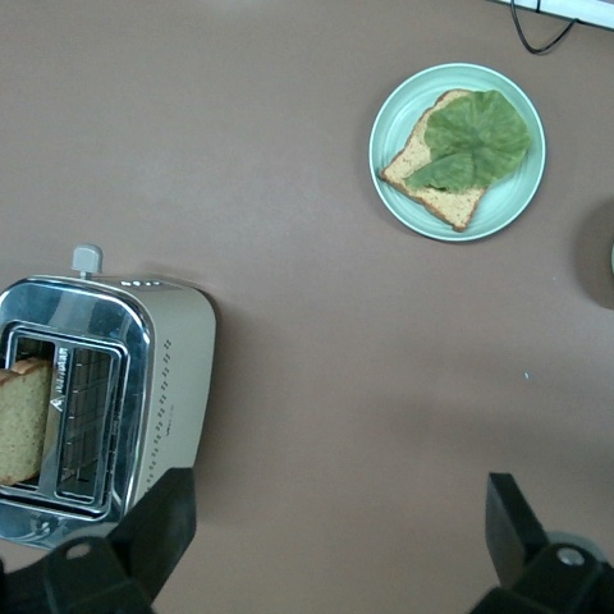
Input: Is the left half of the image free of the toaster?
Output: no
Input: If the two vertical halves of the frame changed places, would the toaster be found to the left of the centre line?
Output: no
